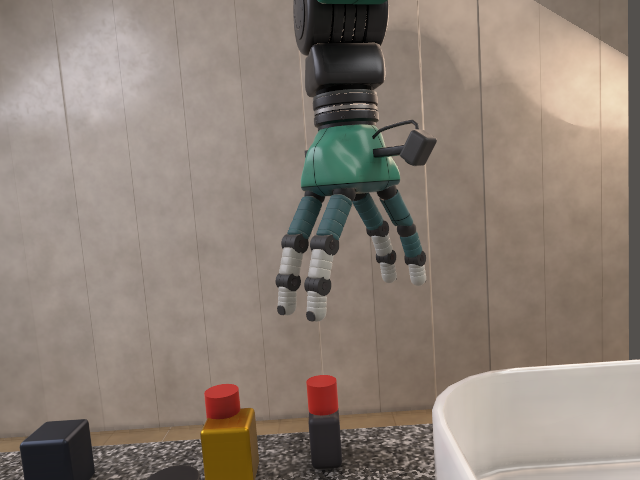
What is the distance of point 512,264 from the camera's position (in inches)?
98.11

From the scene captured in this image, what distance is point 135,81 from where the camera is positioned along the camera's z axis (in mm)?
2394

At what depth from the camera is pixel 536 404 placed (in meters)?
0.566

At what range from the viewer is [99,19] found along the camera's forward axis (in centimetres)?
236.3

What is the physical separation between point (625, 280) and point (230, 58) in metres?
2.340

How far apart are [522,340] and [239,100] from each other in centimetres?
193.7

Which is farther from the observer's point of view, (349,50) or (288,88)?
(288,88)

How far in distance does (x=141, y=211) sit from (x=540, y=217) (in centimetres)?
206.4

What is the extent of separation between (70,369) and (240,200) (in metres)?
1.293

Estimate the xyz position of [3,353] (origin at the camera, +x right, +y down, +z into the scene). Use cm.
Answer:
(-168.8, 60.5, 254.1)

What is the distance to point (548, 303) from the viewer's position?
8.248ft

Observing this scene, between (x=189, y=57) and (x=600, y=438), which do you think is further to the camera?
(x=189, y=57)

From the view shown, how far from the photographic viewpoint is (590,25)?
7.764 ft

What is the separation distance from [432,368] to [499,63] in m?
1.608

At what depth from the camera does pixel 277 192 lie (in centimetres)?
245.2

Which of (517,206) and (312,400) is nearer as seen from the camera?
(312,400)

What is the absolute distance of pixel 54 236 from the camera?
2.476 metres

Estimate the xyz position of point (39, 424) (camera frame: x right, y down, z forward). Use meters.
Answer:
(-1.521, 1.000, 2.583)

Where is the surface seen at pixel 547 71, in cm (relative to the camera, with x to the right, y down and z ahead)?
(114.1, -84.5, 239.0)

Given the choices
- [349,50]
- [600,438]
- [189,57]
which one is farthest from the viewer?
[189,57]

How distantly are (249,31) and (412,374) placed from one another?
1.960m

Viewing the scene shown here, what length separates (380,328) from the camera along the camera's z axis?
8.293 ft

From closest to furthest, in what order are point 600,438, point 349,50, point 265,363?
point 349,50 < point 600,438 < point 265,363
